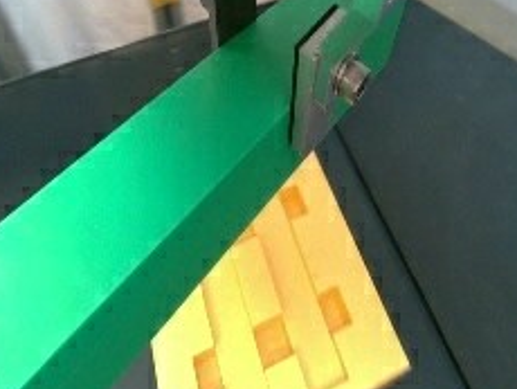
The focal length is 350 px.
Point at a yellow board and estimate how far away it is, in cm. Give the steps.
Position in the image: (291, 329)
Opposite edges: (156, 364), (365, 269)
Apparent size = √((365 - 156)² + (364 - 269)²) = 230 px
Actual size ≈ 22.5 cm
Depth = focal length × actual size / apparent size = 350 × 22.5 / 230 = 34.2 cm
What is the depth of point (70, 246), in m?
0.104
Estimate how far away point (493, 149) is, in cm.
37.4
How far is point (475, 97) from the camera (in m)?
0.393
